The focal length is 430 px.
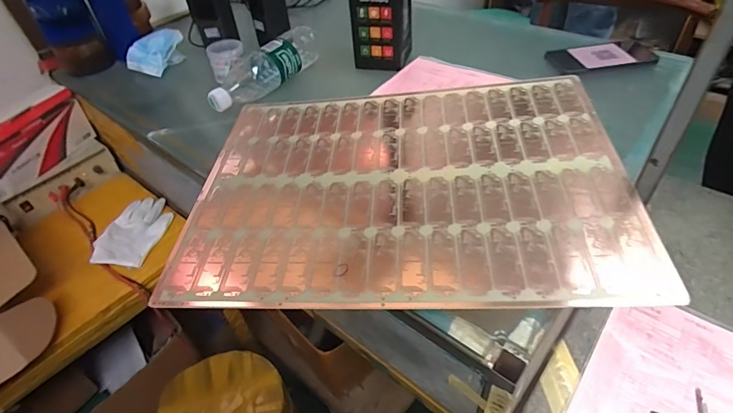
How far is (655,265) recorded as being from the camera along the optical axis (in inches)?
15.24

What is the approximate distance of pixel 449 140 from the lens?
1.806 ft

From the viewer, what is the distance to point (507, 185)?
1.589 ft

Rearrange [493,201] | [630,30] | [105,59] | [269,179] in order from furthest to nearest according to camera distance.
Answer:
1. [630,30]
2. [105,59]
3. [269,179]
4. [493,201]

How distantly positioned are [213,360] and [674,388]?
741 millimetres

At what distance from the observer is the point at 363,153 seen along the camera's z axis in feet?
1.837

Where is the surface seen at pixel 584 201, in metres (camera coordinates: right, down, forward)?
(0.231, -0.005, 0.452)

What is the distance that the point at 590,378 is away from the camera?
574 millimetres

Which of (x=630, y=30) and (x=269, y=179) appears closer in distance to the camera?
(x=269, y=179)

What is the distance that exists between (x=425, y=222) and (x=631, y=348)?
38.1 centimetres

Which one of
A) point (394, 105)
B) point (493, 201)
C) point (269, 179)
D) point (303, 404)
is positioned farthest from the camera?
point (303, 404)

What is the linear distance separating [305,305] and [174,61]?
0.621 m

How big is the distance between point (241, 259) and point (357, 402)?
2.059 ft

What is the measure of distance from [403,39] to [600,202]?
41.8 centimetres

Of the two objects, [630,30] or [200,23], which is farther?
[630,30]

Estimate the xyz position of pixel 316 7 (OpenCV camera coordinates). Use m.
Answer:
(-0.118, -0.472, 1.013)

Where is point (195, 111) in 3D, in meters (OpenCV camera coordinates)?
(-0.363, -0.201, 0.907)

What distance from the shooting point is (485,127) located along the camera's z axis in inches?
21.97

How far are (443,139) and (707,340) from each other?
1.546 feet

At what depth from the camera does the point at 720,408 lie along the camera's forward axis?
1.745ft

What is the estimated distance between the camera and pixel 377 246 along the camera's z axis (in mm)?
454

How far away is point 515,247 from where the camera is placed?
0.426 metres
